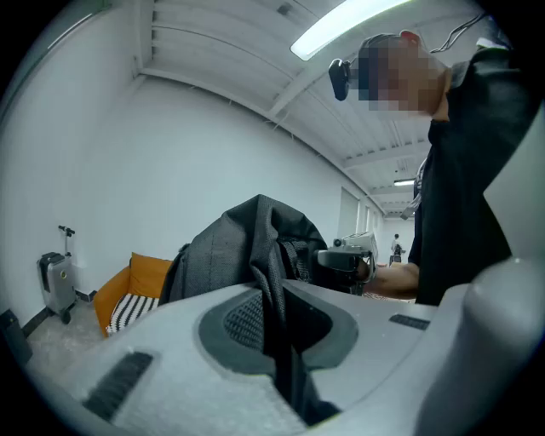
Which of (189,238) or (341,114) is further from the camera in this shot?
(341,114)

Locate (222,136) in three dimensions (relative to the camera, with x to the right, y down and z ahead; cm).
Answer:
(-59.4, -96.9, 133.9)

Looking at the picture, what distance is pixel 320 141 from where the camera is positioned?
1994 mm

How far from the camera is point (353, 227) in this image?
10.253 ft

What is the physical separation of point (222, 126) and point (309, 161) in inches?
58.44

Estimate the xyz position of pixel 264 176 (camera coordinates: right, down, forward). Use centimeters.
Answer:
(-10.4, -53.6, 164.3)

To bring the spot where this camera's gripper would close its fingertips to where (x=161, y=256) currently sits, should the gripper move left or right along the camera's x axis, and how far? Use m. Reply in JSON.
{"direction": "left", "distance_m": 1.103}

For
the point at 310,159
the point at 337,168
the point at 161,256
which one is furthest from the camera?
the point at 337,168

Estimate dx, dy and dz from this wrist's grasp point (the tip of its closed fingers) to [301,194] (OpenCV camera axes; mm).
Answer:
(445, -414, 1875)

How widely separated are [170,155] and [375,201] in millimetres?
5299

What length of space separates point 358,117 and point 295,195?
1475 mm

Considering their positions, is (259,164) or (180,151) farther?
(259,164)

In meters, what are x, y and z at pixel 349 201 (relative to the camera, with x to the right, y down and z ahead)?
(1.963, -0.408, 2.975)

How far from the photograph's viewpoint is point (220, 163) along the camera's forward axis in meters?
1.343

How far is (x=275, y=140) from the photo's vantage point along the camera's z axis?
1.732 m

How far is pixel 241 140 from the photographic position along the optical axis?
1.465 meters

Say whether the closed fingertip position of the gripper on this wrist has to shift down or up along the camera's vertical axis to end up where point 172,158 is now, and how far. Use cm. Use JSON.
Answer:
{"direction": "up", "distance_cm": 66.3}

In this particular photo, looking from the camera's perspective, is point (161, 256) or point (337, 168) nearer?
point (161, 256)

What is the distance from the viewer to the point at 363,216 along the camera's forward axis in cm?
349.6

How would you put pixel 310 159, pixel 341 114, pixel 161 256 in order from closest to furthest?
1. pixel 161 256
2. pixel 341 114
3. pixel 310 159

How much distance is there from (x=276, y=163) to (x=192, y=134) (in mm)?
1132

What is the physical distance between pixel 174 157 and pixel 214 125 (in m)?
0.609

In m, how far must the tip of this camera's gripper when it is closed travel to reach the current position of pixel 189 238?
1.361

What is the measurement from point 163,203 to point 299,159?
6.383 ft

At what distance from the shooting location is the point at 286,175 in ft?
6.016

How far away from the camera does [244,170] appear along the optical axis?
1.499 m

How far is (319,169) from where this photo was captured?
2248 millimetres
